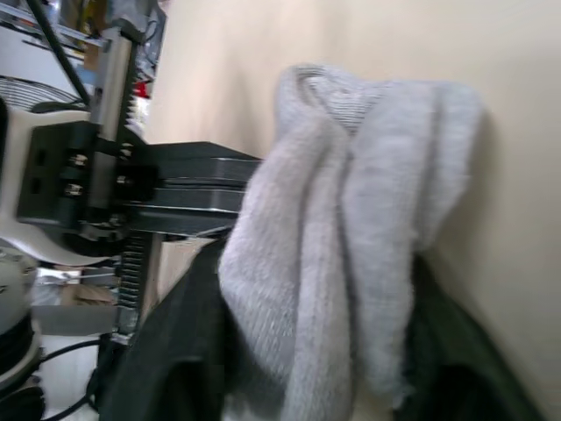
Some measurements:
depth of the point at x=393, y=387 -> 6.1 cm from the camera.
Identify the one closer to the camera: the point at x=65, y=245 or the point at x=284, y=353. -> The point at x=284, y=353 is closer to the camera.
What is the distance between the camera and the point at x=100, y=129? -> Its depth is about 11.9 cm.
